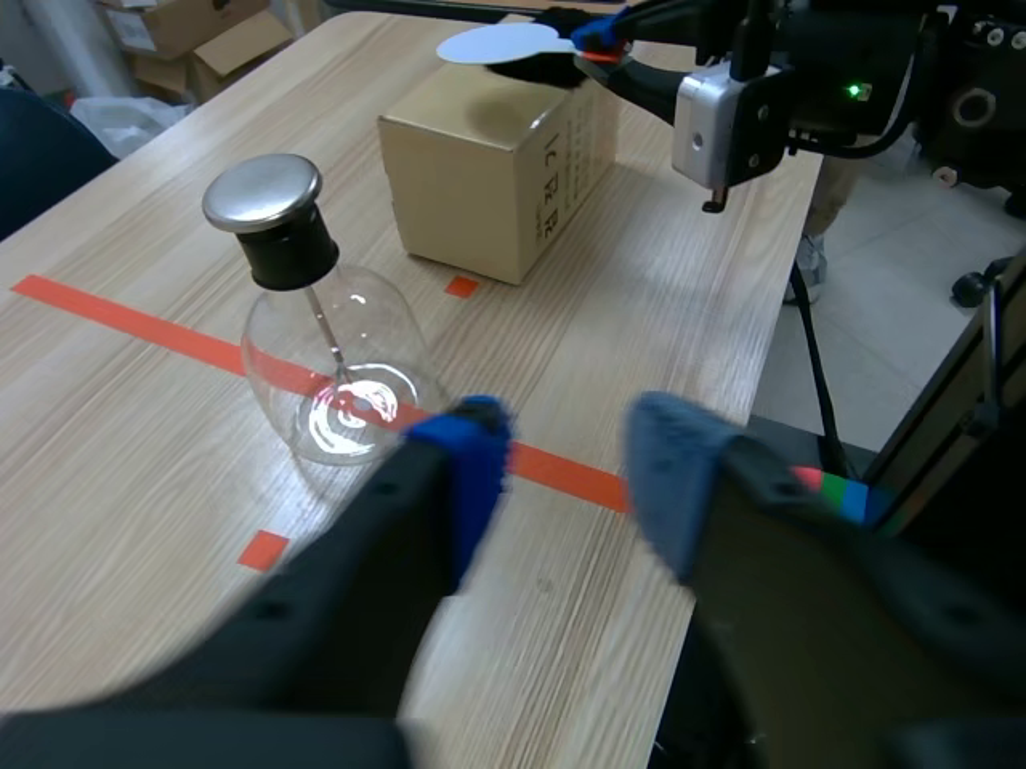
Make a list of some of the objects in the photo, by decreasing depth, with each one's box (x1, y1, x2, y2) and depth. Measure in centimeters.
1. brown cardboard box: [133, 11, 292, 103]; 196.6 cm
2. white plastic bag: [71, 98, 192, 159]; 183.9 cm
3. brown cardboard box: [378, 64, 619, 284]; 37.6 cm
4. clear glass bottle: [204, 154, 447, 465]; 30.2 cm

